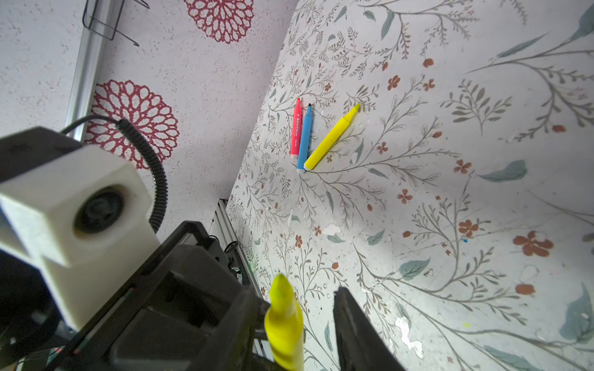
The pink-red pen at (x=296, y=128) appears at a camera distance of 0.392m.
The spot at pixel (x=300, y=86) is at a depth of 0.434m.
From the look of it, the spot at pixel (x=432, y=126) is 0.210m from the camera.
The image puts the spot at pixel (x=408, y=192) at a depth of 0.216m.
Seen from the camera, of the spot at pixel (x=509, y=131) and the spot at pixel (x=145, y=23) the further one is the spot at pixel (x=145, y=23).
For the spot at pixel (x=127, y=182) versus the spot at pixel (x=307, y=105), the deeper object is the spot at pixel (x=307, y=105).
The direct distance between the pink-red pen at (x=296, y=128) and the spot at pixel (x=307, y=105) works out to 0.049m.
